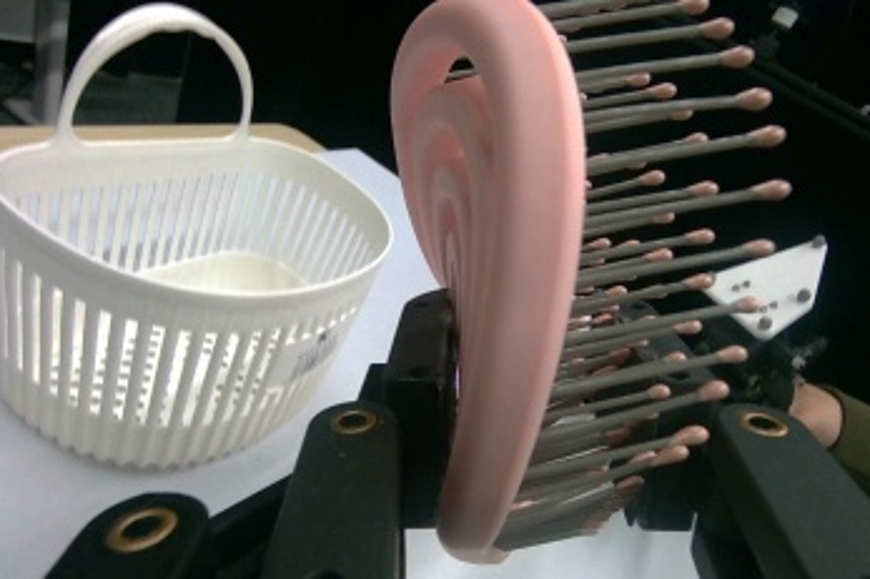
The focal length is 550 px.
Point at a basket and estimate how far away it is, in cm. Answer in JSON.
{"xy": [186, 251], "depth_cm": 29.2}
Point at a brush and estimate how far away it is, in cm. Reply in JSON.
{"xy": [530, 206], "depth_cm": 5.3}
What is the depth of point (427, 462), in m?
0.08
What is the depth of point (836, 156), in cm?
106.5
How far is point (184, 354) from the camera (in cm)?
19.1
